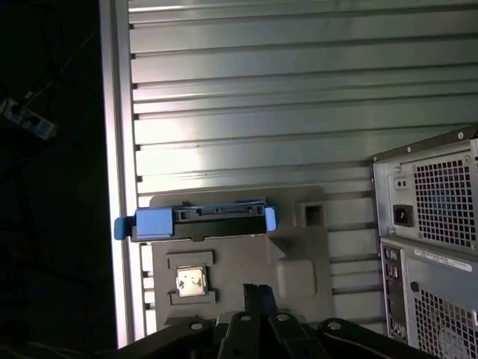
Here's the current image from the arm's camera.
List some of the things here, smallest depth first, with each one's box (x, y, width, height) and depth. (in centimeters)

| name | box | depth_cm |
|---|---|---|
| silver computer case | [371, 126, 107, 233] | 29.1 |
| silver CPU chip | [176, 267, 31, 30] | 34.9 |
| white power strip | [0, 99, 57, 41] | 118.7 |

